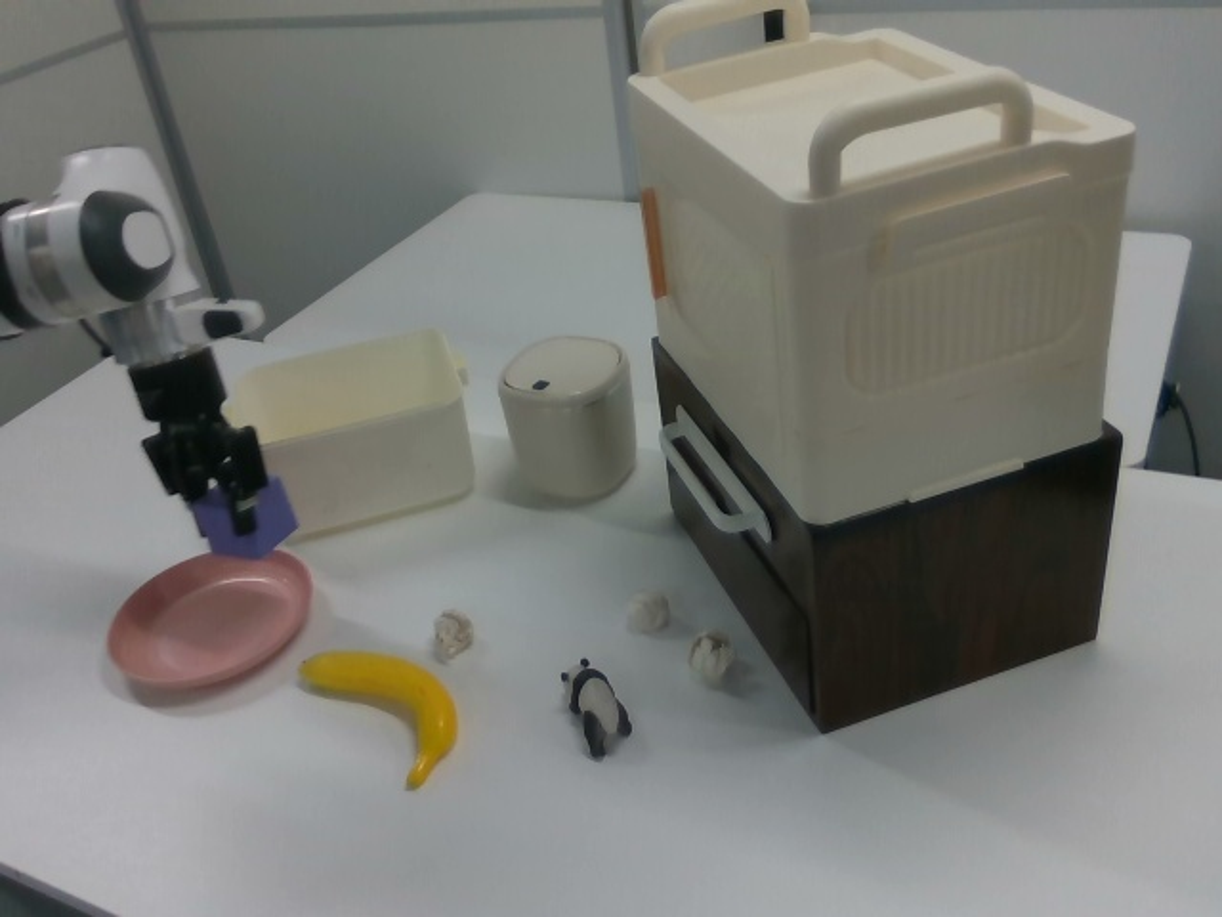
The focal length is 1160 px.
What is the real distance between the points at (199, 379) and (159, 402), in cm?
3.9
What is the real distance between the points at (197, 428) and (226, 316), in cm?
10.8
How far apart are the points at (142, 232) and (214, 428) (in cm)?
19.0
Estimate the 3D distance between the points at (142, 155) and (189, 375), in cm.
19.0
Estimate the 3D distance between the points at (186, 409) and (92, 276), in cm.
16.5
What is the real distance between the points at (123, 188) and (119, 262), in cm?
8.7
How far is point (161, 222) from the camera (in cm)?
96.2
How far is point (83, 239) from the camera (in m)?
0.883
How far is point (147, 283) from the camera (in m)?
0.935
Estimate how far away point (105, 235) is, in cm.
89.3
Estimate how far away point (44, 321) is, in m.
0.930
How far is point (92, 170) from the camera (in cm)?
94.4
